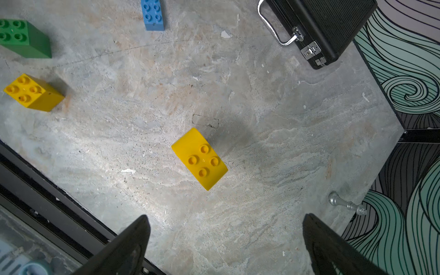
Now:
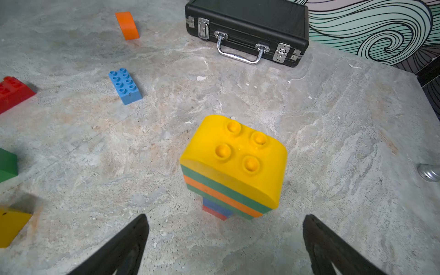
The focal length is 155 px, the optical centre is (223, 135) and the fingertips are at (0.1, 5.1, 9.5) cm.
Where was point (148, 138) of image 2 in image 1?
[158, 76]
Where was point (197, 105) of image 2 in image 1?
[209, 64]
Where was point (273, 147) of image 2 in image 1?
[219, 167]
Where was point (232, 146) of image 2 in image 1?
[199, 159]
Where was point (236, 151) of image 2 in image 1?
[199, 162]
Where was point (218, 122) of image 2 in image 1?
[199, 141]
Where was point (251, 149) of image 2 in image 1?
[207, 164]
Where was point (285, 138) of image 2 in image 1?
[261, 131]
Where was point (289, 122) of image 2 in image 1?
[272, 120]
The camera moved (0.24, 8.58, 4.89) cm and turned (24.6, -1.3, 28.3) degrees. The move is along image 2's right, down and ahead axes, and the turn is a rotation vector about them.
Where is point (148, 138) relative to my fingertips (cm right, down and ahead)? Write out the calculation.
Match in image 1: (158, 76)
Lens distortion: small, but non-square pixels can throw off triangulation
Depth by eye ≈ 24.8 cm
Right of the camera ≈ -12.2 cm
Down from the camera ≈ 0.5 cm
From the fingertips = (right, down, depth) - fingertips = (-12.2, 0.5, 24.8) - (0.1, 5.1, 9.5) = (-12.3, -4.6, 15.3) cm
Would closing now pinch that exact spot? no
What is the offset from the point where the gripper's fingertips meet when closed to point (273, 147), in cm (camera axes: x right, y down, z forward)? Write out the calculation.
Match in image 1: (219, 167)
Lens distortion: small
Without the rotation = (219, 167) rotated by (-24.6, 1.3, -28.3) degrees = (260, 242)
Shift in y = 242 - 147 = 95 px
Pixels from centre = 242 - 135 = 107 px
Depth = (focal length · move down - pixels from centre · move ahead) / shift = (155 · 8.58 - 107 · 4.89) / 95 = (1329.9 - 523.23) / 95 = 806.67 / 95 = 8.5 cm
Right of the camera = (x - centre x) · depth / focal length = (273 - 223) · 8.5 / 155 = 2.7 cm
Down from the camera = (y - centre y) · depth / focal length = (147 - 135) · 8.5 / 155 = 0.7 cm
From the fingertips = (right, down, depth) - fingertips = (2.7, 0.7, 8.5) - (0.1, 5.1, 9.5) = (2.6, -4.4, -1.0) cm
Would closing now pinch that exact spot? no
